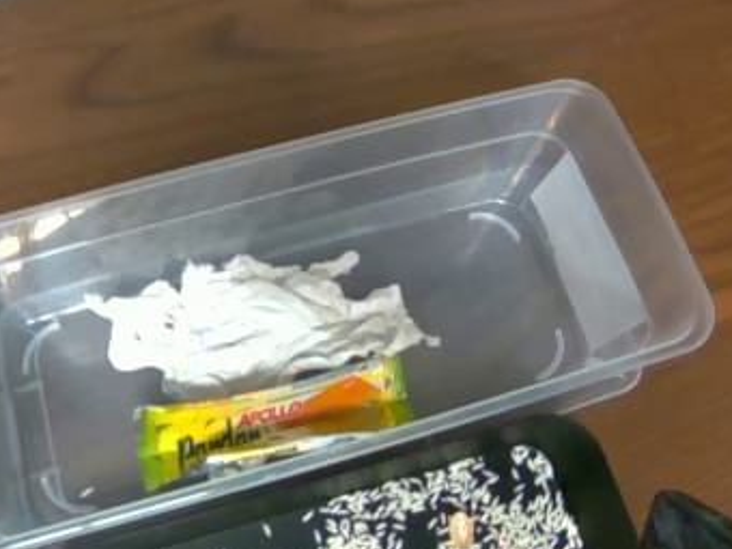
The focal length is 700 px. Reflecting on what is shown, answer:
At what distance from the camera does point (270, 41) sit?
454 millimetres

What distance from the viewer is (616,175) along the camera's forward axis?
1.100ft

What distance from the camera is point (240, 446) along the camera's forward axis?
1.079 feet

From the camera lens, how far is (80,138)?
41.0 centimetres

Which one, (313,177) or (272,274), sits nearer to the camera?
(313,177)

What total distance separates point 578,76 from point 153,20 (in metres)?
0.279

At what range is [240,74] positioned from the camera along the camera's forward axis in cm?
44.2

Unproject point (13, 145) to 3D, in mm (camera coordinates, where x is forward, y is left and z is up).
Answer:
(403, 213, 78)

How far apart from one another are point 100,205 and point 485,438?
0.226 m

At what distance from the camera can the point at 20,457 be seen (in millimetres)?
328

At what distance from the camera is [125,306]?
357mm

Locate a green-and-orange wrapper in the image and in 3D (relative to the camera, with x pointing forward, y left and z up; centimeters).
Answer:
[276, 423], at (33.8, 4.4, -7.3)

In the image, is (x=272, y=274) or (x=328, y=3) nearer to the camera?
(x=272, y=274)

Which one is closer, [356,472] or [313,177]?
[313,177]

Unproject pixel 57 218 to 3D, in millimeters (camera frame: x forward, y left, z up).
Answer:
(289, 133, 24)

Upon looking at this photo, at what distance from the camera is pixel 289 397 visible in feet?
1.131

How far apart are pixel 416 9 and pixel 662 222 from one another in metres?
0.242

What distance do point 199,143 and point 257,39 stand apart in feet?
0.280
